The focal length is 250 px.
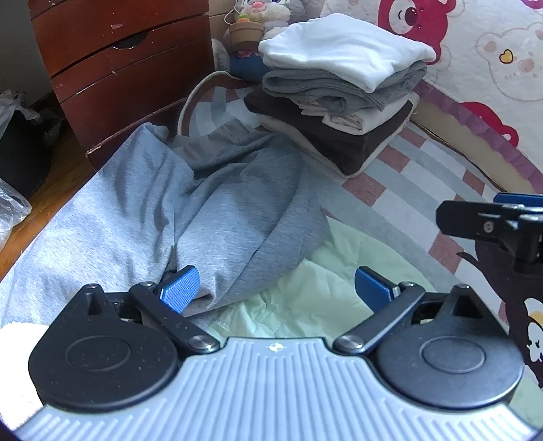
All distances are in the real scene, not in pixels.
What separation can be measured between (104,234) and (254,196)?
0.243m

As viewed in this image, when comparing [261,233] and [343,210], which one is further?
[343,210]

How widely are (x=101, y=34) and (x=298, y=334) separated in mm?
575

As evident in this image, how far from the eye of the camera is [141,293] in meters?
0.085

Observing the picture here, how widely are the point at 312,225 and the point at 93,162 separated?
482 mm

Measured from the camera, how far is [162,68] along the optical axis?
1.405 feet

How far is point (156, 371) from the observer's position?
46mm

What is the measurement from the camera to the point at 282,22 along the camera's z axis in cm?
56.7

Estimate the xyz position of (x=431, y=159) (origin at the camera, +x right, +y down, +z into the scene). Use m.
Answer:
(0.367, -0.118, 0.505)

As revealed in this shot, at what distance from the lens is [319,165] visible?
1.568ft

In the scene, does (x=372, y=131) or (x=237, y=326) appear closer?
(x=237, y=326)

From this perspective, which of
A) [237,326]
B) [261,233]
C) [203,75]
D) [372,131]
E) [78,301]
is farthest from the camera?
[203,75]

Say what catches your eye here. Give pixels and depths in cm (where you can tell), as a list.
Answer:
- grey garment (203, 203)
- drawers (127, 71): 37.8 cm
- pale green cloth (319, 292): 30.5 cm
- rug (390, 189): 44.0 cm

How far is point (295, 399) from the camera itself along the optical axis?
0.042 m

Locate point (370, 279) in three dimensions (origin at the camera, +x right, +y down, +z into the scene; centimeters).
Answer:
(4.7, 3.4, 11.5)

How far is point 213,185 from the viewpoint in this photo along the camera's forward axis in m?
0.399

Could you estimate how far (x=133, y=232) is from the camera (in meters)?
0.348

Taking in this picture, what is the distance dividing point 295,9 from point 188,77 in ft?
1.323
